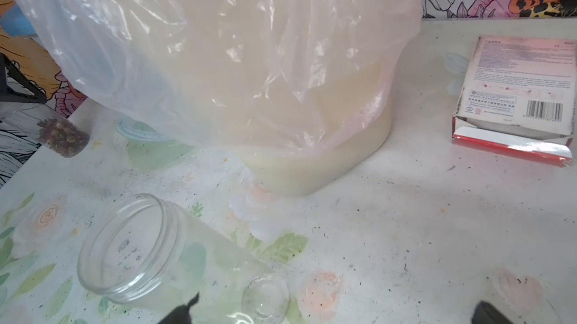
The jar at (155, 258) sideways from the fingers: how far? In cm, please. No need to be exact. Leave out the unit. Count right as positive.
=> -9
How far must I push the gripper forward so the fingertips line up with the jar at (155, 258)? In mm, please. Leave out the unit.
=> 42
